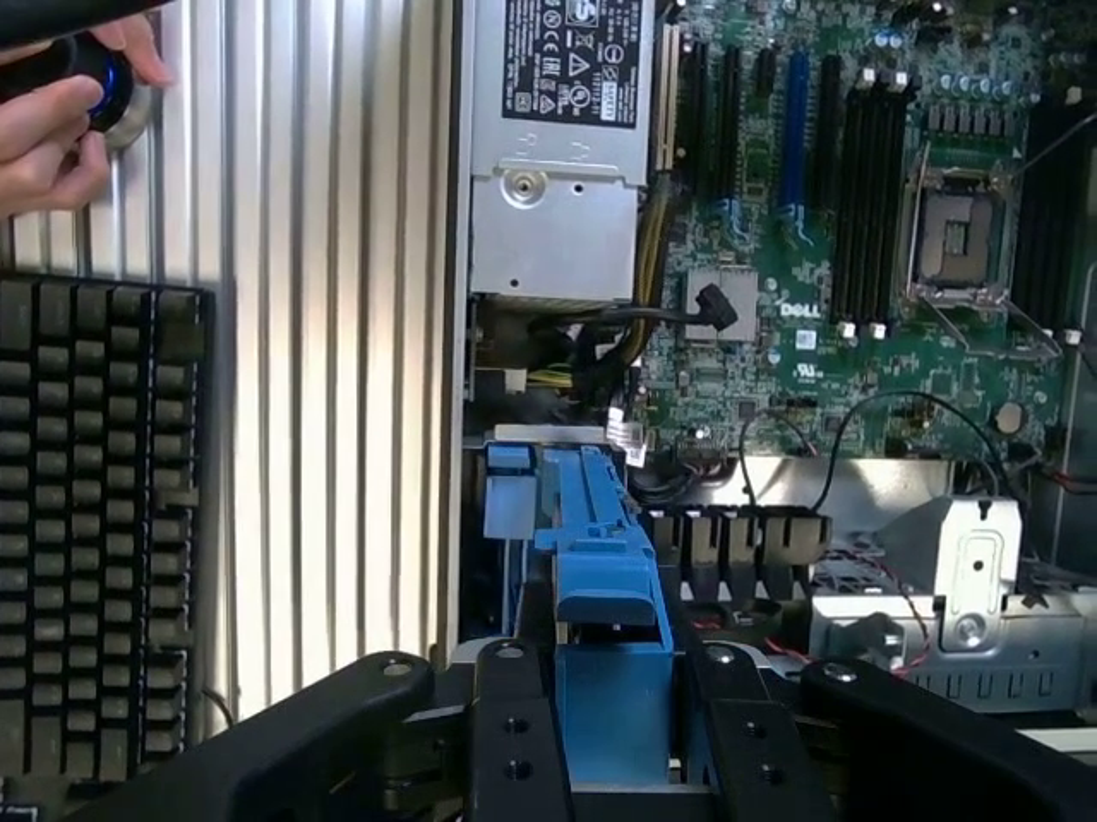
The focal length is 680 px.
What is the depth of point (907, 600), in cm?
34.3
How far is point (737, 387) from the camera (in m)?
0.428
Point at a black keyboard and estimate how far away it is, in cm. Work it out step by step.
Position in the image: (105, 360)
Endpoints: (80, 780), (106, 283)
Apparent size = √((106 − 80)² + (780 − 283)²) = 498 px
Actual size ≈ 29.2 cm
Depth = focal length × actual size / apparent size = 680 × 29.2 / 498 = 39.9 cm
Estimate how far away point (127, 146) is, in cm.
39.0
